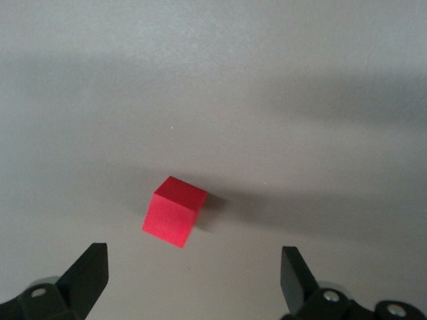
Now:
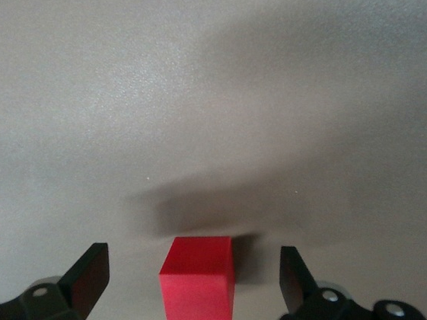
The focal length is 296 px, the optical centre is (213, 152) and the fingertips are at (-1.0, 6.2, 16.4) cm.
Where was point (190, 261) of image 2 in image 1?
[175, 194]
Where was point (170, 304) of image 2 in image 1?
[151, 215]
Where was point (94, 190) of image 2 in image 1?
[130, 117]
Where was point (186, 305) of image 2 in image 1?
[161, 220]
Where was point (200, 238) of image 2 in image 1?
[187, 184]
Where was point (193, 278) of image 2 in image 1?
[174, 205]
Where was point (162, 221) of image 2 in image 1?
[166, 160]
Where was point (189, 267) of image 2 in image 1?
[173, 198]
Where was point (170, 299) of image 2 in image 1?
[153, 211]
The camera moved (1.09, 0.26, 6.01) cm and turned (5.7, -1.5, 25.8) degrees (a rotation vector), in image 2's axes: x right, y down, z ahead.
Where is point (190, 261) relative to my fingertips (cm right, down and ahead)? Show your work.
Match in image 1: (175, 194)
Lens distortion: small
Without the rotation = (175, 194) rotated by (-5.7, 1.5, -25.8) degrees = (211, 234)
Disparity in y = 234 − 261 = -27 px
Pixels from centre = 234 − 152 = 82 px
Depth = (focal length × move down − pixels from centre × move ahead) / disparity = (296 × 0.26 − 82 × 6.01) / (-27) = (76.96 − 492.82) / (-27) = -415.86 / (-27) = 15.4 cm
Right of the camera = (x − centre x) × depth / focal length = (190 − 213) × 15.4 / 296 = -1.2 cm
Down from the camera = (y − centre y) × depth / focal length = (261 − 152) × 15.4 / 296 = 5.7 cm
From the fingertips = (right, down, depth) − fingertips = (-1.2, 5.7, 15.4) − (-1.0, 6.2, 16.4) = (-0.2, -0.5, -1.0) cm
Is that point where the fingertips would close? yes
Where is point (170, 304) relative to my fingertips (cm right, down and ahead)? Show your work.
Match in image 1: (151, 215)
Lens distortion: small
Without the rotation = (151, 215) rotated by (-5.7, 1.5, -25.8) degrees = (198, 265)
Disparity in y = 265 − 304 = -39 px
Pixels from centre = 265 − 152 = 113 px
Depth = (focal length × move down − pixels from centre × move ahead) / disparity = (296 × 0.26 − 113 × 6.01) / (-39) = (76.96 − 679.13) / (-39) = -602.17 / (-39) = 15.4 cm
Right of the camera = (x − centre x) × depth / focal length = (170 − 213) × 15.4 / 296 = -2.2 cm
Down from the camera = (y − centre y) × depth / focal length = (304 − 152) × 15.4 / 296 = 7.9 cm
From the fingertips = (right, down, depth) − fingertips = (-2.2, 7.9, 15.4) − (-1.0, 6.2, 16.4) = (-1.2, 1.7, -1.0) cm
Is that point where the fingertips would close? maybe
